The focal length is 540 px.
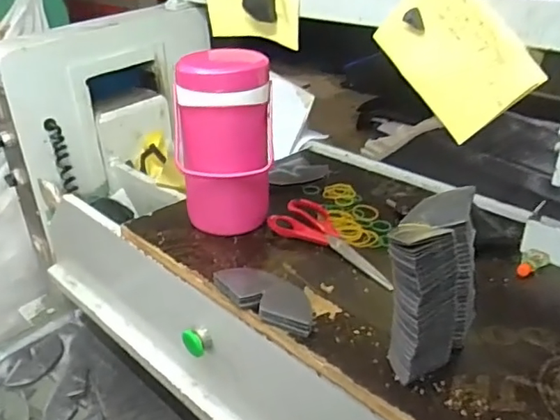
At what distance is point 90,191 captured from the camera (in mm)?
1074

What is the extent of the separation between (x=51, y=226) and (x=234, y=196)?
492 millimetres

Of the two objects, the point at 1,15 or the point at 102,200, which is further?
the point at 1,15

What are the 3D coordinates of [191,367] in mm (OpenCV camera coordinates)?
(-134, 237, 811)

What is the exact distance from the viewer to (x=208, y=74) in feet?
2.212

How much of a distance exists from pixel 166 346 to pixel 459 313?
49.2cm

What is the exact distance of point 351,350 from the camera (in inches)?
22.28

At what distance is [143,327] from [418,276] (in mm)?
569

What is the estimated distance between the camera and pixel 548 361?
22.02 inches

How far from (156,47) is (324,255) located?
628 mm

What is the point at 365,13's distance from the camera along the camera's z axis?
84.9 cm

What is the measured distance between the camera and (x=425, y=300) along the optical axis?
483 millimetres

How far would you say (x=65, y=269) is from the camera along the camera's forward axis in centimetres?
106.4

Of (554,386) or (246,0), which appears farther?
(246,0)

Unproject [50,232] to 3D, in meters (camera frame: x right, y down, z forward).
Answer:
(-0.454, 0.044, 1.043)

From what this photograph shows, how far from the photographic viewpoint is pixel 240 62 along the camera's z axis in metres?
0.690

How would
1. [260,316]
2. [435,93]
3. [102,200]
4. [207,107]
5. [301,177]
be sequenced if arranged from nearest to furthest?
[260,316] < [207,107] < [435,93] < [301,177] < [102,200]

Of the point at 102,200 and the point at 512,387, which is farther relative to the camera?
the point at 102,200

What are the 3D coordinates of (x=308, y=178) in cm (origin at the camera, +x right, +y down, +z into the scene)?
(4.6, -5.3, 91.9)

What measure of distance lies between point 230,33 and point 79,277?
1.850ft

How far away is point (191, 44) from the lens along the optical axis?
114.7 centimetres

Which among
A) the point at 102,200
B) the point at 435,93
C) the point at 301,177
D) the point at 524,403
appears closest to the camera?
the point at 524,403

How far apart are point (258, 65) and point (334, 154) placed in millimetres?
390
